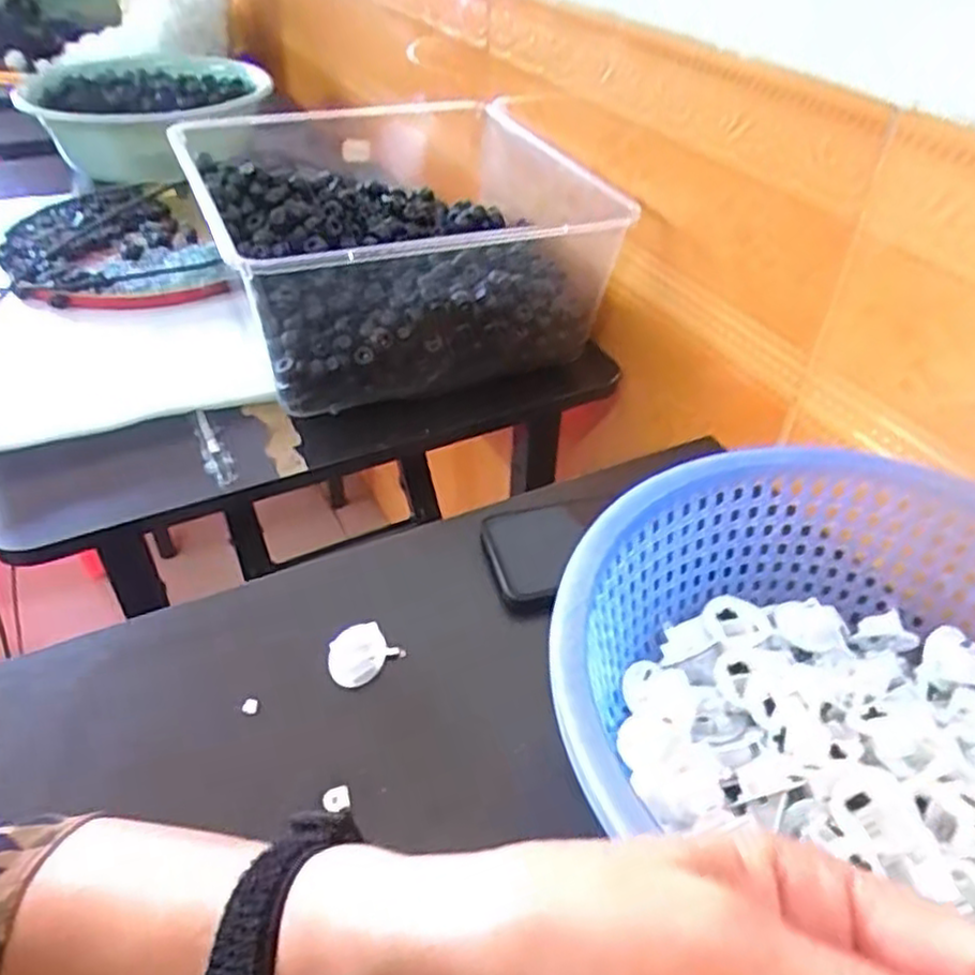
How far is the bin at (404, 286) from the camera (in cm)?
65.4
